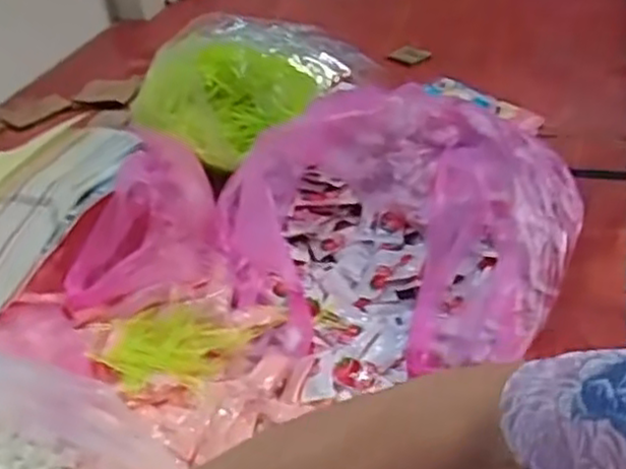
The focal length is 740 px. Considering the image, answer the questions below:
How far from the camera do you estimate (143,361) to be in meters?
0.573

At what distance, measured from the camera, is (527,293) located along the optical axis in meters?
0.587

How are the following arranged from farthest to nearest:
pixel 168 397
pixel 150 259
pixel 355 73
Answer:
1. pixel 355 73
2. pixel 150 259
3. pixel 168 397

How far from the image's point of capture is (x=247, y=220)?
613mm

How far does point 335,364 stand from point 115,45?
93.0 cm

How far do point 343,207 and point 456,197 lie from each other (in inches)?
4.46

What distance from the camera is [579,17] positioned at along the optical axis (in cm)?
114.4

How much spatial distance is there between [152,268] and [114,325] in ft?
0.188

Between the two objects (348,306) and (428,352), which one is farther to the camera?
(348,306)

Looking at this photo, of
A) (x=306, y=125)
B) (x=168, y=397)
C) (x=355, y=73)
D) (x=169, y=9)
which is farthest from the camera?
(x=169, y=9)

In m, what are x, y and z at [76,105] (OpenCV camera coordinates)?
(-0.354, -0.194, 1.113)

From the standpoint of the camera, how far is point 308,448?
31.4 centimetres

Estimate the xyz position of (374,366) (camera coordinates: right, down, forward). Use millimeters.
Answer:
(48, 104, 580)

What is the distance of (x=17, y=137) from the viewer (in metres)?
1.070

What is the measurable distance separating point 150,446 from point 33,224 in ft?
0.897

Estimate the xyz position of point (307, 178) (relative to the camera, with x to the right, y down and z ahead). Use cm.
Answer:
(-0.6, -5.7, 74.3)

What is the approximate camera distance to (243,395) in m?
0.556

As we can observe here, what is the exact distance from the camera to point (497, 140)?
71.9 cm

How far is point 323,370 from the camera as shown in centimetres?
57.5

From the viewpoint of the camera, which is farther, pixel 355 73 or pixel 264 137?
pixel 355 73

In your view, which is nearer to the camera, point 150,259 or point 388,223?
point 150,259

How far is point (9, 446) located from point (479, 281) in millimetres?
376

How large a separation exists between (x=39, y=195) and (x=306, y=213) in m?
0.261
